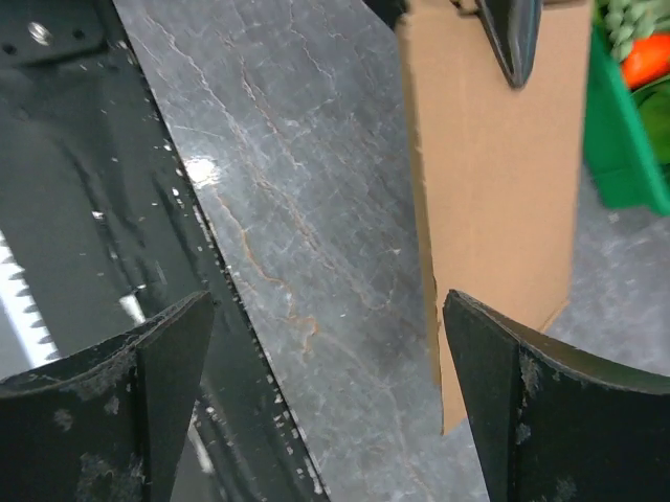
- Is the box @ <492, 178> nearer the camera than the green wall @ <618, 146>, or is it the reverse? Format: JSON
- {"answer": "box"}
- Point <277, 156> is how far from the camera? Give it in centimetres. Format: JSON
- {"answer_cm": 30.4}
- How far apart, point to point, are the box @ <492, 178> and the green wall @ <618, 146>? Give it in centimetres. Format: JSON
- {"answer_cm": 23.5}
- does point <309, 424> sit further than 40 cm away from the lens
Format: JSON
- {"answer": false}
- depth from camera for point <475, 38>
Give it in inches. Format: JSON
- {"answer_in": 6.4}
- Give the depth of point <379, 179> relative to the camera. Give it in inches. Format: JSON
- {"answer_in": 12.8}
